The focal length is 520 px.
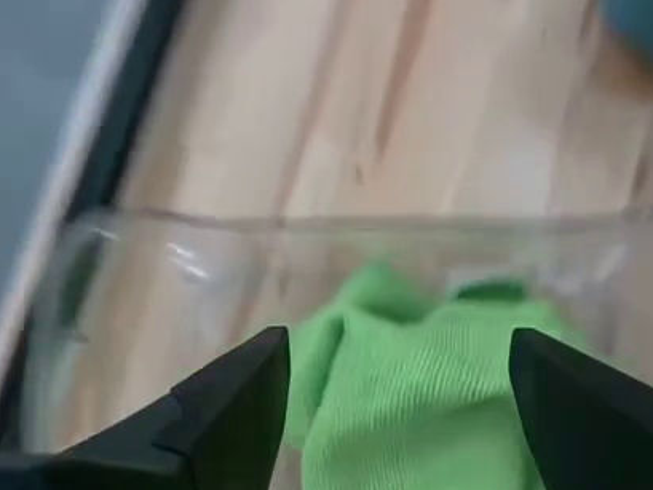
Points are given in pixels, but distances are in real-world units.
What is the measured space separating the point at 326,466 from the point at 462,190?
164mm

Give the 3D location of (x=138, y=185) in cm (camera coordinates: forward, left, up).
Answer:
(31.1, 11.0, 3.4)

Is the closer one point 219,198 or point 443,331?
point 443,331

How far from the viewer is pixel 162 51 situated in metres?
0.316

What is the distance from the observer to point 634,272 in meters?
0.268

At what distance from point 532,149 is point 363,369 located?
167 mm

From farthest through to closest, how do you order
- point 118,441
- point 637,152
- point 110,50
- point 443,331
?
point 110,50 > point 637,152 > point 443,331 > point 118,441

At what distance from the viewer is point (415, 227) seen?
0.945 ft

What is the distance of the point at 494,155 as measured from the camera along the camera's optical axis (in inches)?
11.31

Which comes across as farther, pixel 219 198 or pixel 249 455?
pixel 219 198

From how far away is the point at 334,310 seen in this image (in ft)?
0.733

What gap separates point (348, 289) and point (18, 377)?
20.2 centimetres

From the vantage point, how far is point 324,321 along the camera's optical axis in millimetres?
222

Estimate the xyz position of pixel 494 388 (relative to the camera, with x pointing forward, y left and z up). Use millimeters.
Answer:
(184, -61, -53)

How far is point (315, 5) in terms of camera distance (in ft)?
1.024

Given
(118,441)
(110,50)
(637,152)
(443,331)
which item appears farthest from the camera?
(110,50)

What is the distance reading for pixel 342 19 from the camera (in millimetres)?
309

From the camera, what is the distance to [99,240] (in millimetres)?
309

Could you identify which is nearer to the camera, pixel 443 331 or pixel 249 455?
pixel 249 455

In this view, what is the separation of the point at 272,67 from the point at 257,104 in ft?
0.078

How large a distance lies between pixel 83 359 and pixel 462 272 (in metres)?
0.221

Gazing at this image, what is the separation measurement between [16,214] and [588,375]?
142.0 centimetres

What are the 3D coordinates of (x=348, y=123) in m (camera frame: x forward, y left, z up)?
(0.301, -0.013, 0.070)
